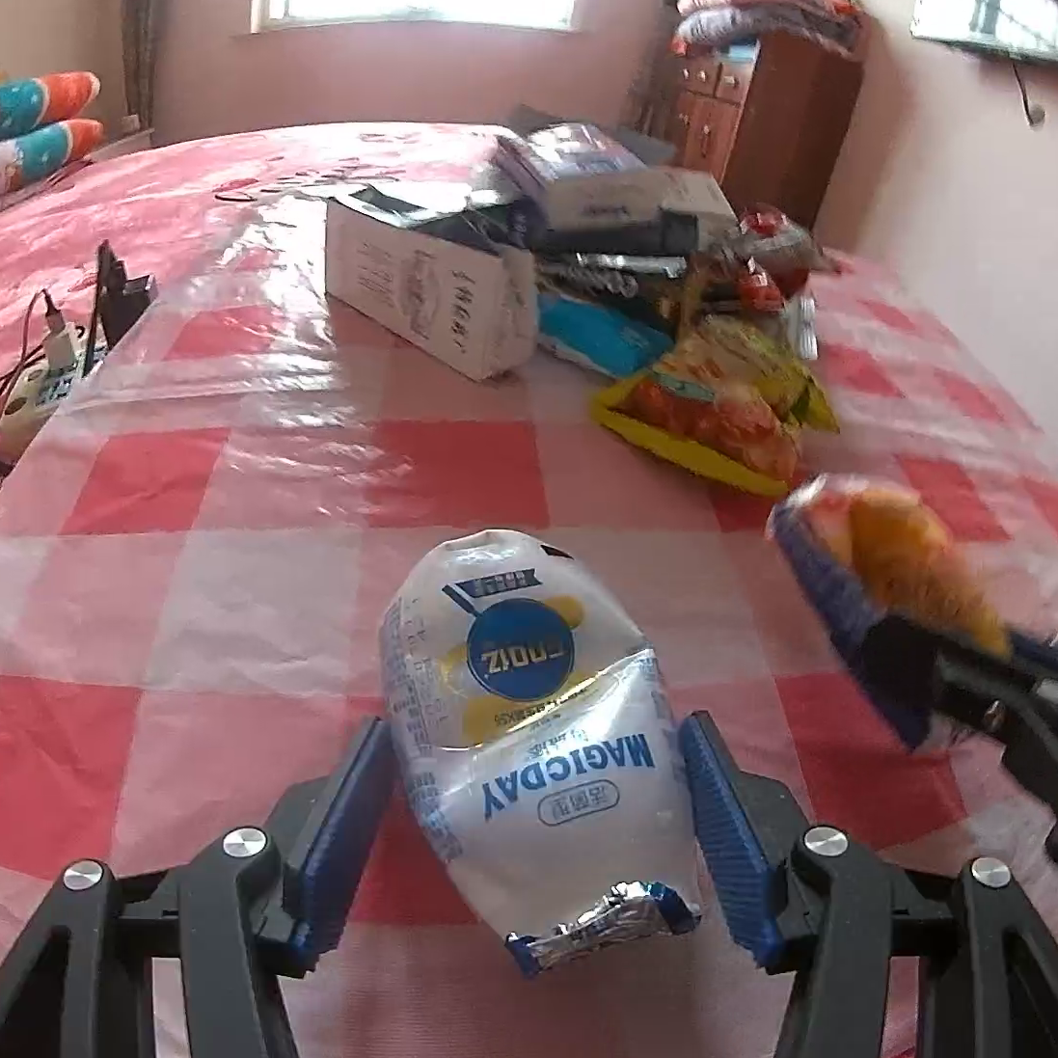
Pushed sideways the long way to the frame's border, which border does the orange wrapper hit, left or right? -> left
Turning the photo upside down by spinning it 180 degrees, on which side would the yellow snack bag at (719,411) appear, right or left? -> left
